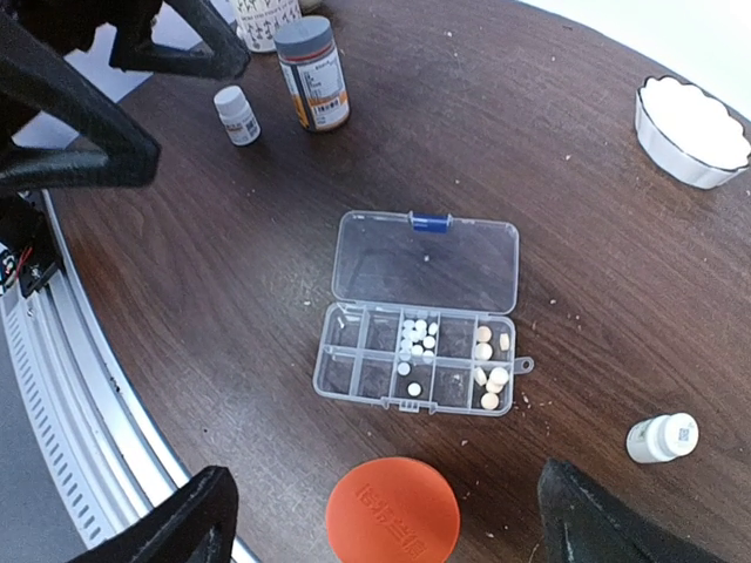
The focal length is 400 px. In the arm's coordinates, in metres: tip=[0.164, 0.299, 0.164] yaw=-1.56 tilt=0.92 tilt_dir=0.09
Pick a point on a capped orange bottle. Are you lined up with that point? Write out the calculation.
Capped orange bottle: at (393, 513)
Going straight down, the gripper lands at: (401, 487)
Error right in the picture ~ -0.004 m
Error up in the picture ~ -0.010 m
Picture right, in the arm's axes = (cos(yaw), sin(yaw)) = (cos(-1.56), sin(-1.56)) = (0.011, -1.000)
Picture up, in the arm's axes = (-sin(yaw), cos(yaw)) = (1.000, 0.011)
Move = error right * picture right + error up * picture up = -0.004 * (0.011, -1.000) + (-0.010) * (1.000, 0.011) = (-0.010, 0.004) m
Goal = tip + move = (0.164, 0.299) + (-0.010, 0.004) = (0.154, 0.303) m
Length of the move = sqrt((-0.010)**2 + 0.004**2) = 0.011 m
Lined up (within 0.02 m)? 0.011 < 0.02, so yes
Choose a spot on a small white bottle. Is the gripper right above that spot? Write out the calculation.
Small white bottle: at (664, 438)
Going straight down, the gripper lands at: (401, 487)
Error right in the picture ~ 0.148 m
Error up in the picture ~ 0.006 m
Picture right, in the arm's axes = (cos(yaw), sin(yaw)) = (cos(-1.56), sin(-1.56)) = (0.011, -1.000)
Picture up, in the arm's axes = (-sin(yaw), cos(yaw)) = (1.000, 0.011)
Move = error right * picture right + error up * picture up = 0.148 * (0.011, -1.000) + 0.006 * (1.000, 0.011) = (0.008, -0.148) m
Goal = tip + move = (0.164, 0.299) + (0.008, -0.148) = (0.172, 0.151) m
Length of the move = sqrt(0.008**2 + (-0.148)**2) = 0.148 m
Lined up (within 0.02 m)? 0.148 >= 0.02, so no
